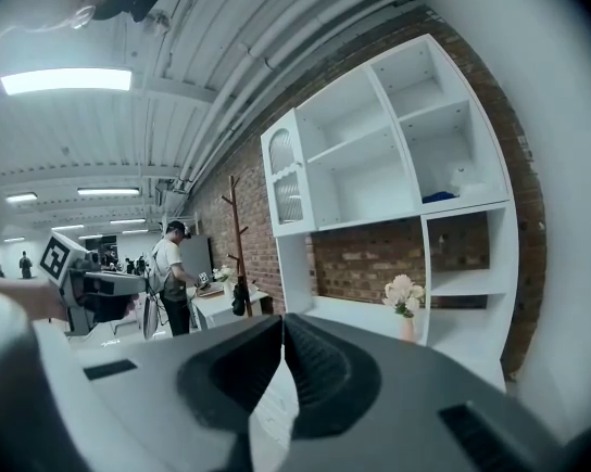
Input: The spot at (399, 191) from the spot at (330, 297), distance (meters)? Answer in JSON.
Output: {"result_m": 0.78}
Input: How far off is the spot at (330, 297) from whoever took this picture (meters)? Answer in JSON.
Output: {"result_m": 1.08}
Input: Give an estimate of the distance between the spot at (250, 126) and the spot at (389, 322). (Unit: meters) Answer in JSON.
Output: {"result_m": 2.09}
Input: How far from the camera would you say the spot at (208, 296) is (meters)? Answer in JSON.
Output: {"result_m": 1.56}
Input: Depth check: is the spot at (389, 322) in front of the spot at (213, 88) from the camera's point of view? Answer in JSON.
Output: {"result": true}
